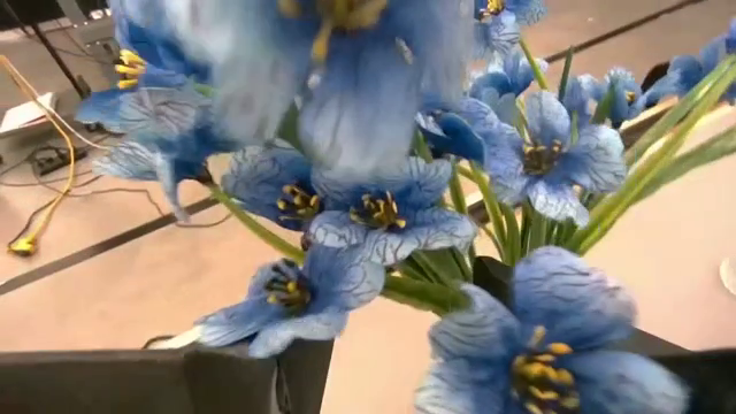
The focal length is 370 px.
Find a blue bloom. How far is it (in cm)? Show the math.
Position in the image: (300, 300)
Edge pixels: (200, 340), (383, 269)
Apparent size = sqrt((383 - 200)**2 + (340 - 269)**2) = 196 px
True size ~ 3.8 cm
Distance from the camera = focal length * true size / apparent size = 370 * 3.8 / 196 = 7.2 cm
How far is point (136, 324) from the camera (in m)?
1.479
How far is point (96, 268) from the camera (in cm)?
171.7
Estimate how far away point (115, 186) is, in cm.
216.3
